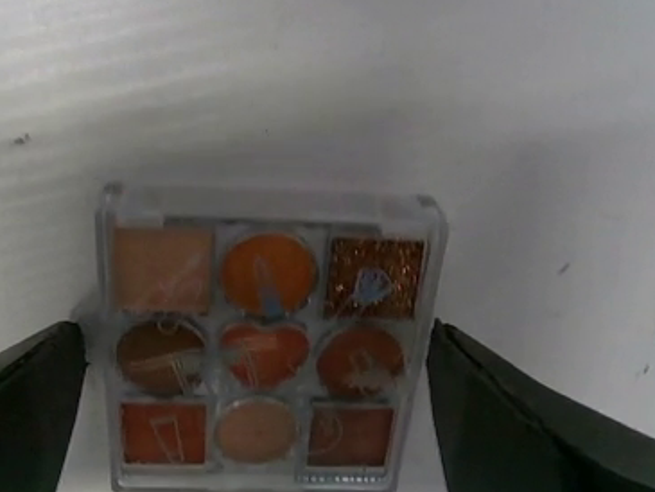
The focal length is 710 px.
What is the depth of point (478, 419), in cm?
11.2
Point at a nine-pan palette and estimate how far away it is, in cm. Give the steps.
Position in the image: (264, 342)
Endpoints: (100, 336), (425, 343)
Size in the image = √((425 - 100)² + (343 - 336)²) = 325 px
Actual size ≈ 6.8 cm
Distance = focal length × actual size / size in the image = 710 × 6.8 / 325 = 14.9 cm
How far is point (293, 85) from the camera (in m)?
0.13
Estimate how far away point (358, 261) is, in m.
0.14
